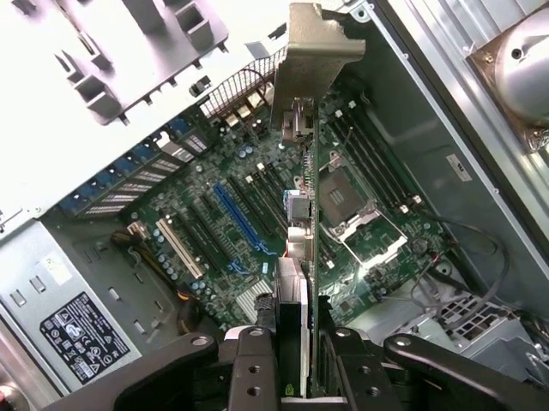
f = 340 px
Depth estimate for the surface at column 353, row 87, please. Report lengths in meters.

0.411 meters or so.

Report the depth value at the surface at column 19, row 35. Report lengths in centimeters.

Depth: 43.4 centimeters.

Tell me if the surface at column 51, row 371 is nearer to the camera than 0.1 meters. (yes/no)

no

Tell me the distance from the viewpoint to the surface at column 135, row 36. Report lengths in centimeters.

Roughly 43.2 centimeters from the viewpoint.

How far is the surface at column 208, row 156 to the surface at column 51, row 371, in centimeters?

Best guess: 27.0 centimeters.

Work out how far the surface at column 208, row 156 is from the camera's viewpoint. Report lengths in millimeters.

It's roughly 424 millimeters from the lens.

